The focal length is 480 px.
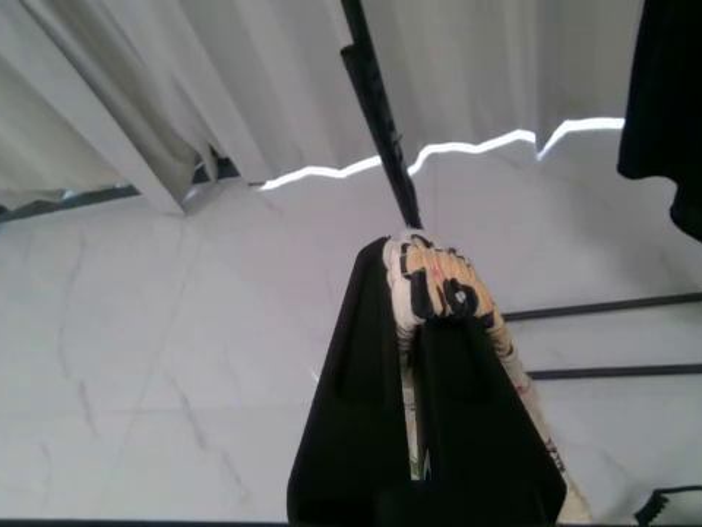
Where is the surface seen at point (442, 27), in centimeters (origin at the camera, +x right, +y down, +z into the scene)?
(23.8, -61.4, 123.0)

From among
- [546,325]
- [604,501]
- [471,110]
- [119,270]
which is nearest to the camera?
[604,501]

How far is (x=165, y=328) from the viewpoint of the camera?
1395mm

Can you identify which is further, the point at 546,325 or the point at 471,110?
the point at 471,110

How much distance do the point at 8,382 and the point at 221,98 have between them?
1087mm

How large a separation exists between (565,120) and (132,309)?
144.5 cm

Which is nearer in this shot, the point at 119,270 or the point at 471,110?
the point at 471,110

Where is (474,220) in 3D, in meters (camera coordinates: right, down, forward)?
(0.343, -0.119, 1.320)

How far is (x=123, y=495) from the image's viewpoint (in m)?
1.10

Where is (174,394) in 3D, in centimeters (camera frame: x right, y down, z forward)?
(-45.9, 34.2, 123.8)

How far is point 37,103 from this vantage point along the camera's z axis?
1523 millimetres

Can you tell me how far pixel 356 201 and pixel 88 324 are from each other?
0.94 metres

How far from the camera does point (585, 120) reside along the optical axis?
140.3 centimetres

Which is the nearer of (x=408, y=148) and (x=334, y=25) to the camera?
(x=334, y=25)

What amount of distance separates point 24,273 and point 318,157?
1202 mm

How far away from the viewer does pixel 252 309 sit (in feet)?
4.42

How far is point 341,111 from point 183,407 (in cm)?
94.5

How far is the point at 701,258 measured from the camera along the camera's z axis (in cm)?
105.4

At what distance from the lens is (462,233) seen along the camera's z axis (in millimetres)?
1305

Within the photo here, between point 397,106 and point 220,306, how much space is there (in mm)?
783

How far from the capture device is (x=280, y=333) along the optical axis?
1268 mm

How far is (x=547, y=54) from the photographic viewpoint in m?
1.22

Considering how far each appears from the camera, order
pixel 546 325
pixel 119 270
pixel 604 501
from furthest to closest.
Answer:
pixel 119 270 > pixel 546 325 > pixel 604 501
